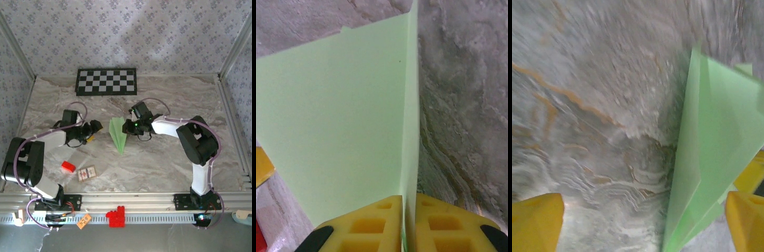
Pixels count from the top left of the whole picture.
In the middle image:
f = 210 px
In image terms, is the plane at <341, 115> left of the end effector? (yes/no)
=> Yes
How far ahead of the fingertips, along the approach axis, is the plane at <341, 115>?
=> Roughly 7.3 centimeters
